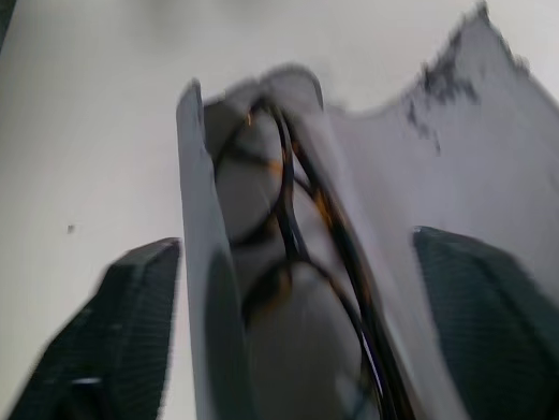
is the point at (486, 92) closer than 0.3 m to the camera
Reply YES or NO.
YES

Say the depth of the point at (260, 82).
Roughly 0.205 m from the viewpoint.

